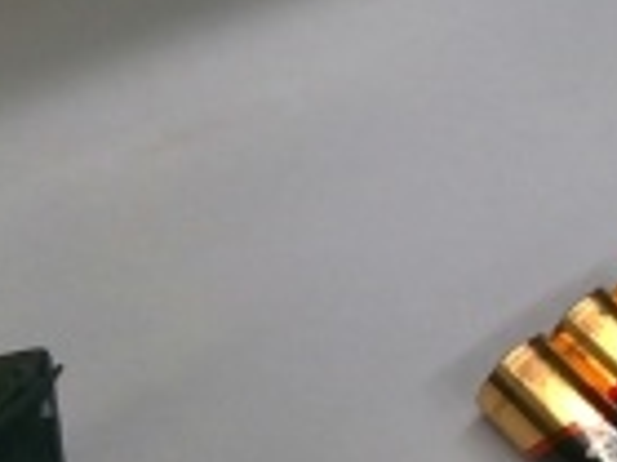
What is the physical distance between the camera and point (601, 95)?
0.187 m

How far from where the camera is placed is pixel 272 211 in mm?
159

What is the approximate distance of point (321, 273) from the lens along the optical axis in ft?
0.496

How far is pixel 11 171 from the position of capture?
0.160 meters

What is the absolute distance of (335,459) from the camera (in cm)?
12.9

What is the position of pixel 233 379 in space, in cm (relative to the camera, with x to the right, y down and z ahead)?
(-1.0, 2.1, 13.7)

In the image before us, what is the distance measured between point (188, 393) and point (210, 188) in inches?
1.55

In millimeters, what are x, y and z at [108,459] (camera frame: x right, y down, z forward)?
(-26, 30, 127)

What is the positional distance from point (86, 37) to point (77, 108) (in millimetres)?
19

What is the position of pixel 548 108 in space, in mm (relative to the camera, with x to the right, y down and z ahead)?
(46, -23, 183)

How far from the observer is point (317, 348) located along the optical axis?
14.2 centimetres

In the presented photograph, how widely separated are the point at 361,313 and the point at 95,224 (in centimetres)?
4.4

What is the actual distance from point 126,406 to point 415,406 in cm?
4.0

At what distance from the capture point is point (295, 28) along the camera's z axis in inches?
7.54

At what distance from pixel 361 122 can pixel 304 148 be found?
13 millimetres

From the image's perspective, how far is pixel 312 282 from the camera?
150 millimetres

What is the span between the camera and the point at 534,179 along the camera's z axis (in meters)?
0.170
